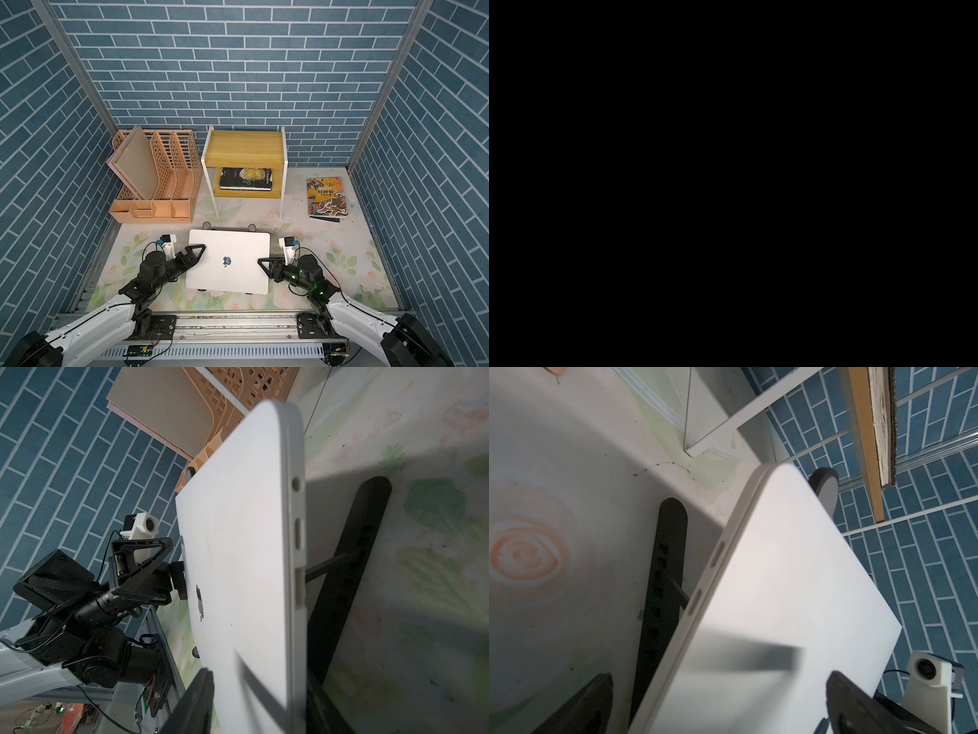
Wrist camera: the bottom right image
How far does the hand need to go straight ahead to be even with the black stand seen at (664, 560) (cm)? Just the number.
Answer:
8
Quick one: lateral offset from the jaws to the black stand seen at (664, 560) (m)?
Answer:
left: 0.04
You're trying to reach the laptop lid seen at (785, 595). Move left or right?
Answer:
right
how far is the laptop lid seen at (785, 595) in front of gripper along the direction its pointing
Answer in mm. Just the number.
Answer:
6
